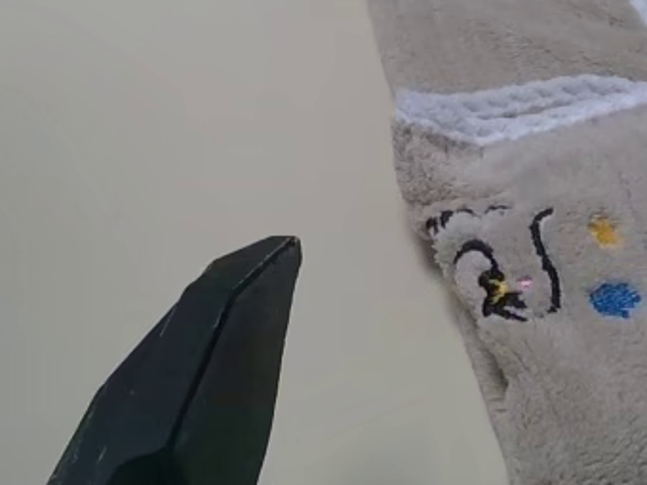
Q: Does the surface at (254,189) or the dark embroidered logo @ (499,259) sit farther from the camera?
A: The surface at (254,189).
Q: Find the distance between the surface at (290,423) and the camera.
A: Around 19cm.
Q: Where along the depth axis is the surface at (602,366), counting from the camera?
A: Maybe 18cm.
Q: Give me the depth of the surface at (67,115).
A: Roughly 28cm.
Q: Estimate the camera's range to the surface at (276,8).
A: Estimated at 33cm.
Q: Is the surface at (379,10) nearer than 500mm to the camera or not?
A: yep
